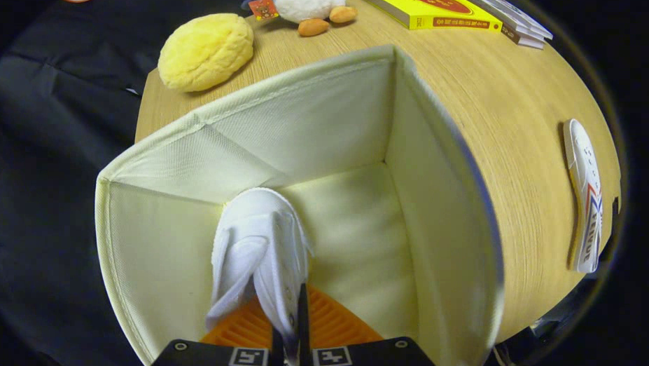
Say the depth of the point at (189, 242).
Roughly 0.168m from the viewpoint.
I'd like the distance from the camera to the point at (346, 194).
Depth: 0.231m.
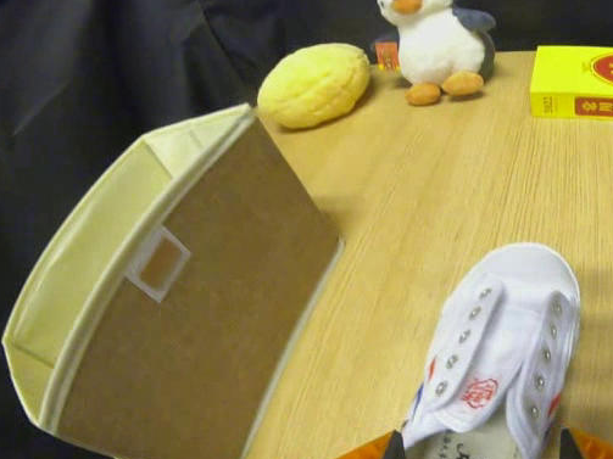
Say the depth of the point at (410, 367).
Roughly 0.259m from the viewpoint.
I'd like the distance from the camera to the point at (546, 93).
Depth: 0.363m.
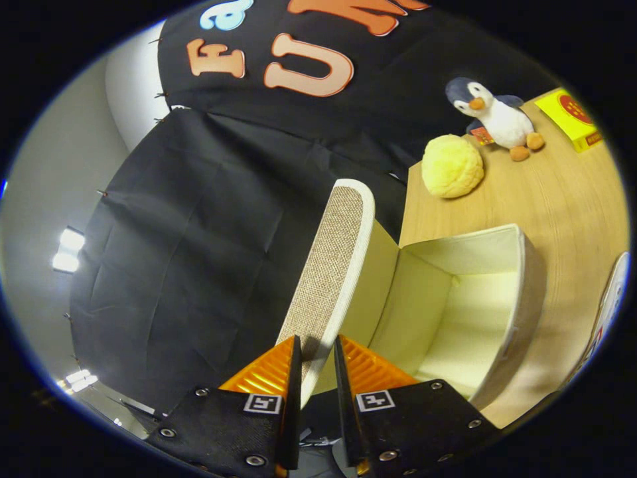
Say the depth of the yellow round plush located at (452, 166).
Roughly 0.381m from the viewpoint.
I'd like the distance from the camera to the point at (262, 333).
Depth: 0.779m.
